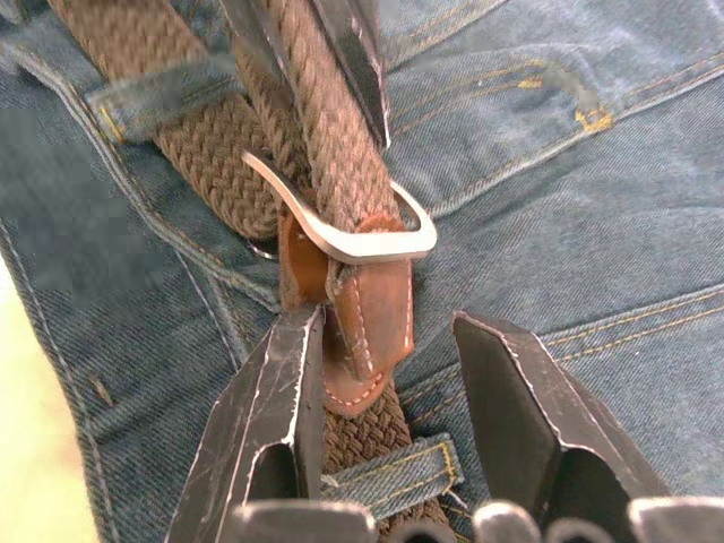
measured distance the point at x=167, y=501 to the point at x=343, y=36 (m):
0.109
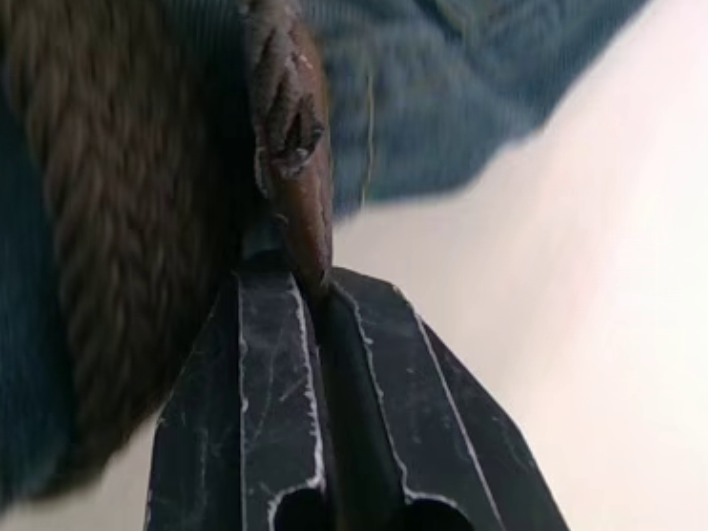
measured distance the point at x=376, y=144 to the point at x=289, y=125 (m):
0.043
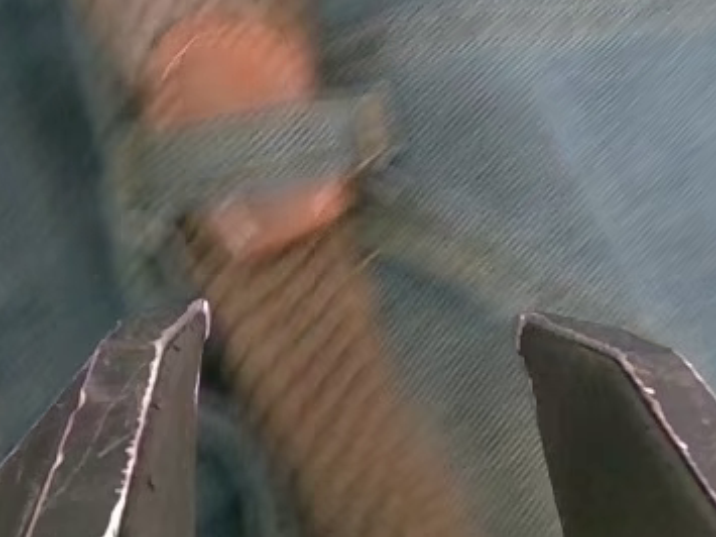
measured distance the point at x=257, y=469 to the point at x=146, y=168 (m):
0.044
